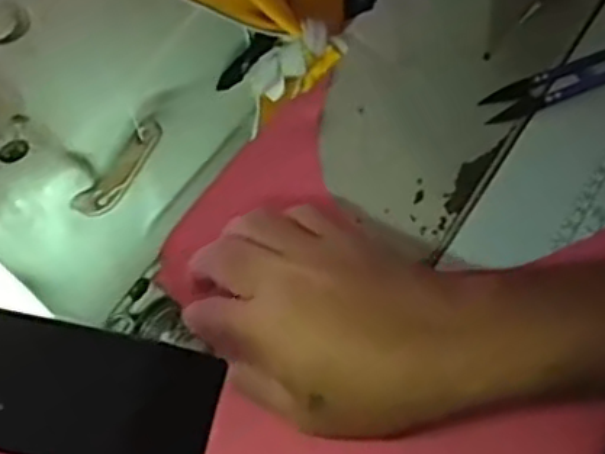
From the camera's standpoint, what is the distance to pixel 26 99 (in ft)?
0.788

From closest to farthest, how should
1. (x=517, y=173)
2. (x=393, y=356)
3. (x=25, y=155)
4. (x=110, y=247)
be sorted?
(x=25, y=155), (x=110, y=247), (x=393, y=356), (x=517, y=173)

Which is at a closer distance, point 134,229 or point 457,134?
point 134,229

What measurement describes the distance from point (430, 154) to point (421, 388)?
6.47 inches

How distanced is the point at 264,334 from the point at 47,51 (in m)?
0.157

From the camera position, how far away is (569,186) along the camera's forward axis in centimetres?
44.8

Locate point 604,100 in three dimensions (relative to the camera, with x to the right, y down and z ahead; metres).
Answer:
(0.174, -0.073, 0.468)

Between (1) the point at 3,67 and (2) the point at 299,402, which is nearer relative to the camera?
(1) the point at 3,67

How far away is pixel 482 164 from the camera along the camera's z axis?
459 mm

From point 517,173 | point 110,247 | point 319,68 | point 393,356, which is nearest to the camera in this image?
point 110,247

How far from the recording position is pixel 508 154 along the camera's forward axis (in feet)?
1.496

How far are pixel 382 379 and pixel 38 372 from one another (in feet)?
0.707

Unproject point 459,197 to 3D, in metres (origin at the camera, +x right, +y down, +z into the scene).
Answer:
(0.086, -0.016, 0.453)

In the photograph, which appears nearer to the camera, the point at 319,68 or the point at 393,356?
the point at 319,68

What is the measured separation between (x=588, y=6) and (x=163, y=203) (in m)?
0.348

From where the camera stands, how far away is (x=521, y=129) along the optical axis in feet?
1.528

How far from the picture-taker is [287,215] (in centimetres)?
40.4

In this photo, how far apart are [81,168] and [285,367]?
0.488ft

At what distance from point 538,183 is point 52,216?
288mm

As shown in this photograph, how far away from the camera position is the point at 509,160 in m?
0.453

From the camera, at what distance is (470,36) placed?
483 mm

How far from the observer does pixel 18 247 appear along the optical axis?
0.768ft

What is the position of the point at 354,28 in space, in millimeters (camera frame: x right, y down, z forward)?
(32, -121, 505)
